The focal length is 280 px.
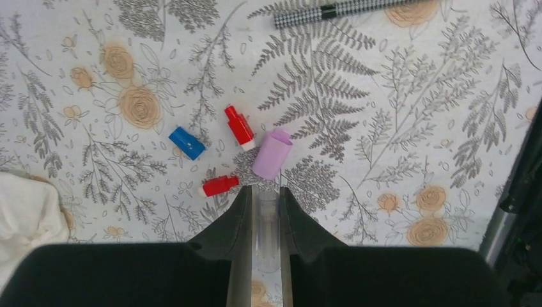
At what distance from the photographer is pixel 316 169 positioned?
257mm

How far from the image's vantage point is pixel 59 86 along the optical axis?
0.811 ft

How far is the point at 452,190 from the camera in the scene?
0.832 feet

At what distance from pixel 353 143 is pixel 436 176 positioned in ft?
0.277

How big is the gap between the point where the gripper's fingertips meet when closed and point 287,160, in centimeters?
10.9

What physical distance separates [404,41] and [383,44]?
0.016 m

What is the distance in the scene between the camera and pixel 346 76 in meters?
0.222

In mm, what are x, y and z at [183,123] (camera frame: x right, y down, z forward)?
(-81, -30, 251)

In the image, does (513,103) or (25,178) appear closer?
(513,103)

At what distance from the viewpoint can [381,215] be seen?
0.891 feet

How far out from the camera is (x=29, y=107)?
0.848 feet

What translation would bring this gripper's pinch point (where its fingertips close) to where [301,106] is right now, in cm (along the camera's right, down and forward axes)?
(2.8, -6.1, 8.6)

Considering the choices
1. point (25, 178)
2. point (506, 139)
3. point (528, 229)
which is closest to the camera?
point (506, 139)

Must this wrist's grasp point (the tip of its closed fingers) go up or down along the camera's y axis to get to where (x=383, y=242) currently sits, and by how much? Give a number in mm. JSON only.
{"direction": "down", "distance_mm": 70}

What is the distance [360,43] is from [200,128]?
15.3 centimetres

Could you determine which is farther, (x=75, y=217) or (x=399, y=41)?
(x=75, y=217)

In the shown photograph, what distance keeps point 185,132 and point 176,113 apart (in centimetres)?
1.9

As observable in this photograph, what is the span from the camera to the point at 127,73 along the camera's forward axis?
9.33 inches

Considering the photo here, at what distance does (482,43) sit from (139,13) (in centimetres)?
26.5

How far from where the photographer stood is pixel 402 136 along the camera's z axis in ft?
0.779

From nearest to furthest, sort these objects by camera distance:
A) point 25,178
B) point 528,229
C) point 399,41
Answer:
point 399,41 < point 528,229 < point 25,178

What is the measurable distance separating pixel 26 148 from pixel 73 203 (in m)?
0.072

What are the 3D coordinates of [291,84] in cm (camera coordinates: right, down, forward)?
(1.6, -6.0, 22.8)

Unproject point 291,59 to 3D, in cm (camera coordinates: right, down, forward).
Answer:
(1.6, -7.8, 22.0)

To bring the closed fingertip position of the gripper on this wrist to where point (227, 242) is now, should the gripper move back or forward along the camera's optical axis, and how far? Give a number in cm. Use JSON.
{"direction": "back", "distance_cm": 7.4}

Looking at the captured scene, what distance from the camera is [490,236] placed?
0.886ft

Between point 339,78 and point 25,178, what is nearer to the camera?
point 339,78
